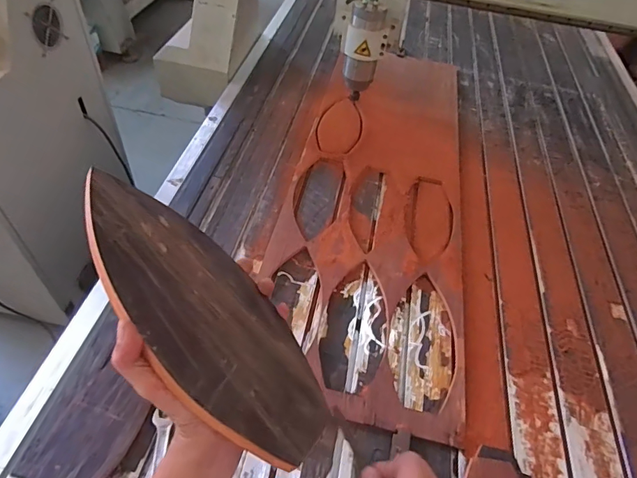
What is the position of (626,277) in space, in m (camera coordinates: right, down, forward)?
(0.744, 0.093, 1.027)

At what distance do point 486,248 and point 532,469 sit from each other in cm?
48.9

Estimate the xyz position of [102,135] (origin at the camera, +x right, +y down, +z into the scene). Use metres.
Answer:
(-0.728, -0.350, 1.429)

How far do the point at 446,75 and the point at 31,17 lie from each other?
1320 mm

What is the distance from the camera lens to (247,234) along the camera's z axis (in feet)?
3.346

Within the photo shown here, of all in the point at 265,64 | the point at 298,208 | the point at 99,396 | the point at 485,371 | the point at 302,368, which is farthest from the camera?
the point at 265,64

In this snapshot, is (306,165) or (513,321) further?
(306,165)

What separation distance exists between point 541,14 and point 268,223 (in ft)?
3.355

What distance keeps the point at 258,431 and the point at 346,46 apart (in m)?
1.153

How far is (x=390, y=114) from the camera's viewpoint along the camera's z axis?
1367 millimetres

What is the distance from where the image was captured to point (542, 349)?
0.893 meters

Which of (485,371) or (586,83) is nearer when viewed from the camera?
(485,371)

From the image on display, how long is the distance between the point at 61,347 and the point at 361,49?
3.385 feet

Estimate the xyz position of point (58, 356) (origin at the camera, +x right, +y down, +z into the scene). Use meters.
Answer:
(-0.472, 0.214, 0.779)

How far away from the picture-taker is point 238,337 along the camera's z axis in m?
0.361

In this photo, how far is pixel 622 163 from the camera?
1.341 m

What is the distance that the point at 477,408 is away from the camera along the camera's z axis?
0.799 metres

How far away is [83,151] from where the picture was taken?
1.380m

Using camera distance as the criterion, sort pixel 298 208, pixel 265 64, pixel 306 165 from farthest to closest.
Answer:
pixel 265 64
pixel 306 165
pixel 298 208

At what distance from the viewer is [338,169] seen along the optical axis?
1189 millimetres

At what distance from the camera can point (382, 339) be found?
870 millimetres

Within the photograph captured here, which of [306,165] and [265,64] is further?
[265,64]

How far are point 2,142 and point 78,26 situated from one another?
1.325 feet
